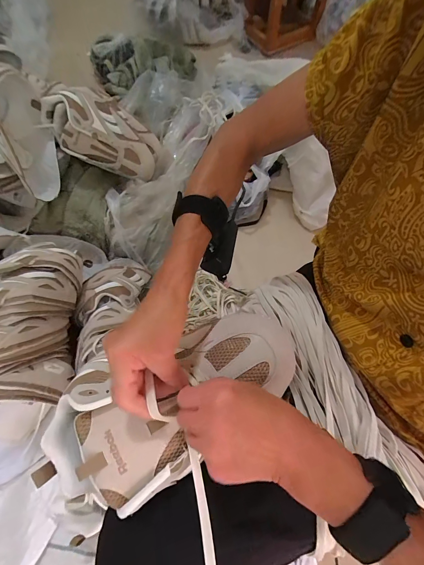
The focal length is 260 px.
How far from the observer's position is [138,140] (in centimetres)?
68.8

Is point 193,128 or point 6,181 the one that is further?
point 193,128

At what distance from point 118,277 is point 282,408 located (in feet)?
1.744

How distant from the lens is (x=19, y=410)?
0.588 metres

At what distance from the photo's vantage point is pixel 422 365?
22.7 cm

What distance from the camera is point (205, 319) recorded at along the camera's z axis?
71.2 cm

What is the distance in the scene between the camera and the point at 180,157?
71.7 cm

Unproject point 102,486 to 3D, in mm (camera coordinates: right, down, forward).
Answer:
(-93, 174, 225)

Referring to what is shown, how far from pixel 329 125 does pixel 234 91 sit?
0.772 metres

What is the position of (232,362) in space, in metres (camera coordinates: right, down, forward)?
(0.021, 0.082, 0.270)

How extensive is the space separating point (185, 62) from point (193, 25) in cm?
29.5

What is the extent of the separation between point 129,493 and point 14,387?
15.49 inches

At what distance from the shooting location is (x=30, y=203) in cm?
70.0

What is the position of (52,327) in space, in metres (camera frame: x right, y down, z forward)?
(-0.324, 0.092, 0.536)

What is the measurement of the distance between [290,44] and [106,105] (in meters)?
1.125

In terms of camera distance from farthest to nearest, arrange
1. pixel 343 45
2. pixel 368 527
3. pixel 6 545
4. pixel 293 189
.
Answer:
pixel 293 189, pixel 6 545, pixel 343 45, pixel 368 527

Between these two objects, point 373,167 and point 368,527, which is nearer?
point 368,527

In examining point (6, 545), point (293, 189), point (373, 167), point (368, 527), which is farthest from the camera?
point (293, 189)

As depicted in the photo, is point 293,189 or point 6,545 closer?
point 6,545

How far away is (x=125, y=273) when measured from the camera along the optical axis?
2.195 feet

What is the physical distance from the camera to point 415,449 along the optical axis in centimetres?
27.7

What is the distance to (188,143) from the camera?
0.705m

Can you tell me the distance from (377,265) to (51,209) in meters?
0.744
